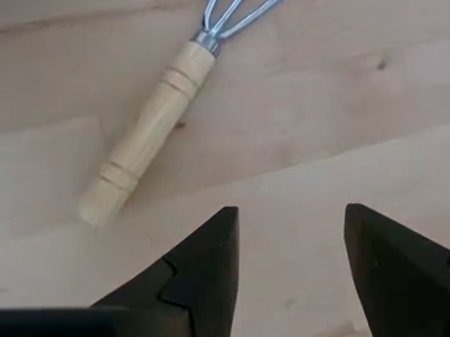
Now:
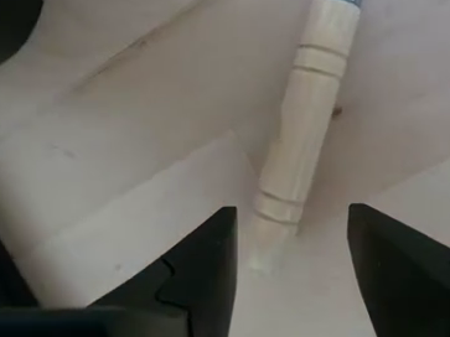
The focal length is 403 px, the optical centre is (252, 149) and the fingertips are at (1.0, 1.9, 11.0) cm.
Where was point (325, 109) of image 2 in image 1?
[173, 116]
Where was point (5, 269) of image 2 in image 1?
out of view
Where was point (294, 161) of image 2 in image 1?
[141, 145]
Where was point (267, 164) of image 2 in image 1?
[121, 141]
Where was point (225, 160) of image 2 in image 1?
[84, 134]
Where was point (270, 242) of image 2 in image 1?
[105, 199]
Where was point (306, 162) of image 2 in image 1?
[150, 149]
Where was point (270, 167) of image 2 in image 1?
[123, 144]
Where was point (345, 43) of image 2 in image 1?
[199, 78]
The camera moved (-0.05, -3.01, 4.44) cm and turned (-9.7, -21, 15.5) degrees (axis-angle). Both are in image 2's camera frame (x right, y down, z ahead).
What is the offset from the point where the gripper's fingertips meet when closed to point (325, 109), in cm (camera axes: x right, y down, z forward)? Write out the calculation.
Match in image 1: (173, 116)
Lens distortion: small
Without the rotation = (173, 116) rotated by (9.7, 21, -15.5) degrees = (305, 49)
Parallax in y = 49 - 109 = -60 px
Pixels from centre = 49 - 149 = -100 px
Depth = (focal length · move down - pixels from centre · move ahead) / parallax = (403 · (-3.01) - (-100) · 4.44) / (-60) = (-1213.03 - (-444)) / (-60) = -769.03 / (-60) = 12.8 cm
Right of the camera = (x - centre x) · depth / focal length = (325 - 252) · 12.8 / 403 = 2.3 cm
Down from the camera = (y - centre y) · depth / focal length = (109 - 149) · 12.8 / 403 = -1.3 cm
From the fingertips = (right, down, depth) - fingertips = (2.3, -1.3, 12.8) - (1.0, 1.9, 11.0) = (1.3, -3.2, 1.8) cm
Between the fingers? no
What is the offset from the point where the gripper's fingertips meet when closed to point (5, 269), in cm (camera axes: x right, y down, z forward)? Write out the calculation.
Match in image 1: out of view, so can't triangulate
Depth by eye ≈ 15.8 cm
Right of the camera ≈ -9.8 cm
Down from the camera ≈ 4.8 cm
From the fingertips = (right, down, depth) - fingertips = (-9.8, 4.8, 15.8) - (1.0, 1.9, 11.0) = (-10.8, 2.9, 4.8) cm
Between the fingers? no
